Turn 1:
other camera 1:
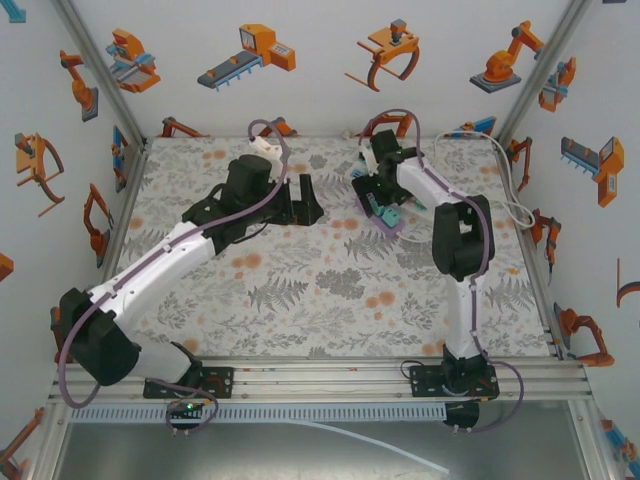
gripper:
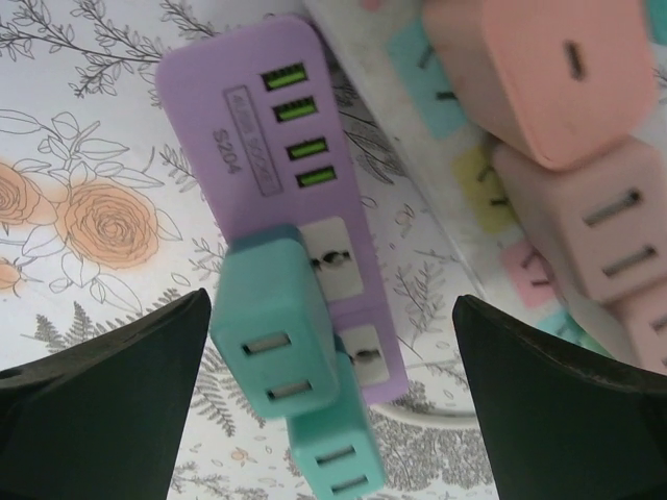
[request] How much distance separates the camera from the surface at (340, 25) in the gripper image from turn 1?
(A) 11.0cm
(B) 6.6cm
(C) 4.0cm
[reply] A
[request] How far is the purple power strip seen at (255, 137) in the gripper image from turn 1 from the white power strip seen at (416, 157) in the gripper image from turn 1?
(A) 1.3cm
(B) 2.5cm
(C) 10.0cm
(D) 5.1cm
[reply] D
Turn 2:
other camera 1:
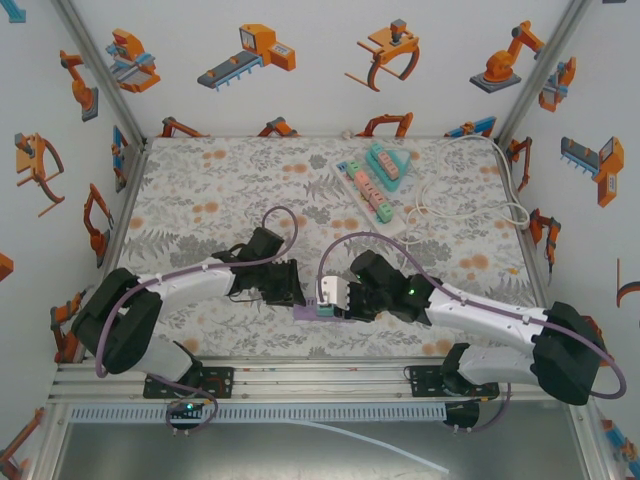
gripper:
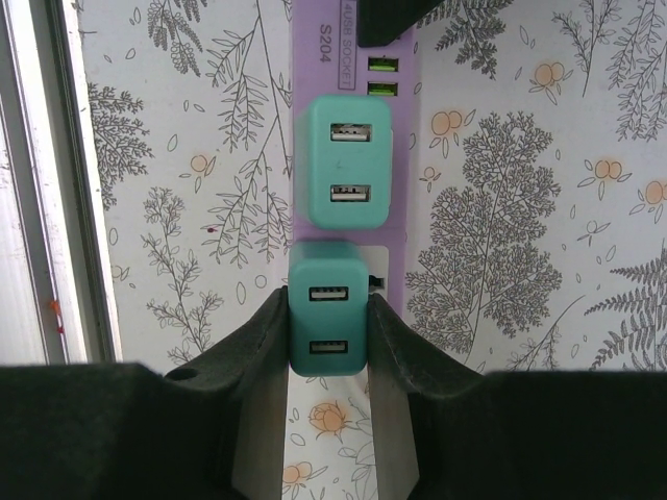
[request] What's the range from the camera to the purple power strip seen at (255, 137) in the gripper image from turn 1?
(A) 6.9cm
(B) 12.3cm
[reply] B
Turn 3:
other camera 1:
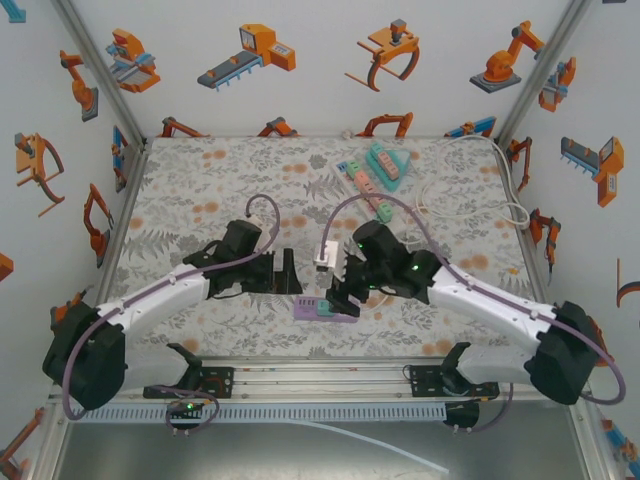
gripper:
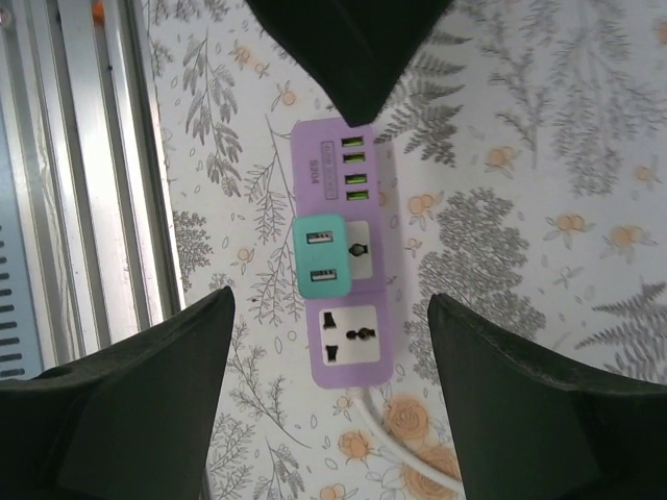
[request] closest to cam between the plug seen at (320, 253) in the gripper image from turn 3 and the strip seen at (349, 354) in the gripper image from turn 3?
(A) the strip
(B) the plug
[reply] B
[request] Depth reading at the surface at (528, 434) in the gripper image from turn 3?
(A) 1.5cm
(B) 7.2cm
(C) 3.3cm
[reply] B
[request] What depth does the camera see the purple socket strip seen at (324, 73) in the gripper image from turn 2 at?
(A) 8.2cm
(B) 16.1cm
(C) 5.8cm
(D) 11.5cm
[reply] B
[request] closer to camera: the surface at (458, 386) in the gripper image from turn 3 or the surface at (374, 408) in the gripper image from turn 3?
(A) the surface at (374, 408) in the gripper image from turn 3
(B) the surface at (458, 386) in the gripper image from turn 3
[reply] B
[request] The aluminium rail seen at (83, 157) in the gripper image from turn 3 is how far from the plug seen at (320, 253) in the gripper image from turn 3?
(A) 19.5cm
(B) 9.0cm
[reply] A
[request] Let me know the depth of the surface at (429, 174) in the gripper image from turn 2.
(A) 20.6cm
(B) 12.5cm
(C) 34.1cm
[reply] A
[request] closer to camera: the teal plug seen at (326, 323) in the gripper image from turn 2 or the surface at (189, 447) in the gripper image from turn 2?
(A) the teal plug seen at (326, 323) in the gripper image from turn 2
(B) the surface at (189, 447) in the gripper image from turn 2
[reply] B
